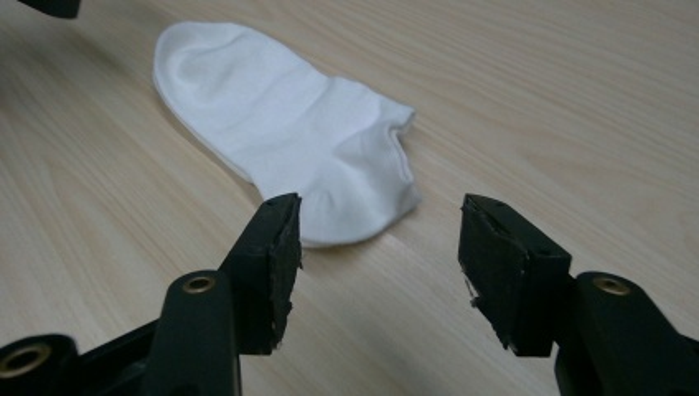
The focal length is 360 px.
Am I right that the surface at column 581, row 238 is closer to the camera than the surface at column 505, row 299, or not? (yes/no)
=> no
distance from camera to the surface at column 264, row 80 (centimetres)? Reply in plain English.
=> Around 21 centimetres.
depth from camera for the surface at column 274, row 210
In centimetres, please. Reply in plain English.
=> Looks like 9 centimetres.
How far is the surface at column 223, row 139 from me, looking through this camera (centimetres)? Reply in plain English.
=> 19 centimetres or so.
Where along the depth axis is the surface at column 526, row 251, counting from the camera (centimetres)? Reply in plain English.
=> It's 7 centimetres away.
